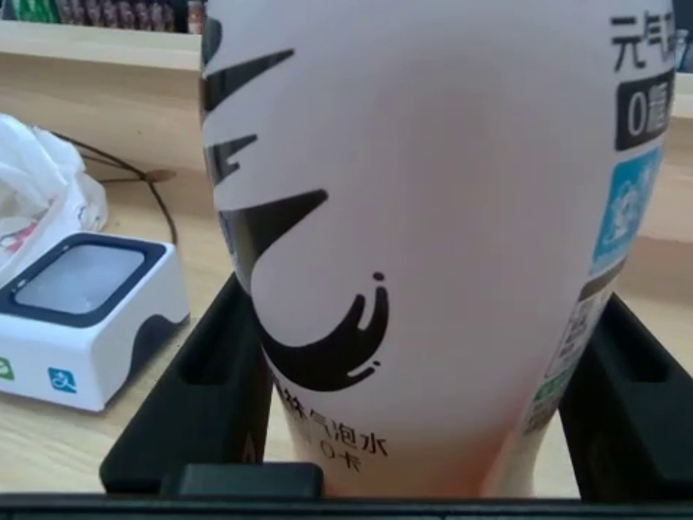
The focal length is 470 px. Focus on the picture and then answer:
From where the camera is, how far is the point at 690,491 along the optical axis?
0.201ft

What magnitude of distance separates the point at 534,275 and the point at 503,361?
0.014m

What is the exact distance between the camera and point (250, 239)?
69 millimetres

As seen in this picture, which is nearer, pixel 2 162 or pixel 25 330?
pixel 25 330

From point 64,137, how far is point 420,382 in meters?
0.742

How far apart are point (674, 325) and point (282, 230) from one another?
1.433ft

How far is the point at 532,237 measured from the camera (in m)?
0.057

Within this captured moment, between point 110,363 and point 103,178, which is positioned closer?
point 110,363

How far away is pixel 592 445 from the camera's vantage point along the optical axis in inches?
3.21

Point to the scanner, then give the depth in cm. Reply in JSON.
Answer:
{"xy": [72, 318], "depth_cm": 30.3}

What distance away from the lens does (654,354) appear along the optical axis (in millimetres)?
81

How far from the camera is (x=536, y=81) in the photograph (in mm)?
49

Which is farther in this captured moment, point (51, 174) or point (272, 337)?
point (51, 174)

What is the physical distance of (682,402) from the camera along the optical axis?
0.235 feet

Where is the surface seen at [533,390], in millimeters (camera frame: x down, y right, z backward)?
(20, 29, -72)

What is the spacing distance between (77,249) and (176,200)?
0.244m

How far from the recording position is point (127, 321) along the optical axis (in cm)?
31.9

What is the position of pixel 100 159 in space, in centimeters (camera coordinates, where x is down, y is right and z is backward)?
(-14.4, -35.0, -69.5)

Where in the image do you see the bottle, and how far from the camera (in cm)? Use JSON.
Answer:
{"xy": [417, 247], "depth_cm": 5.8}
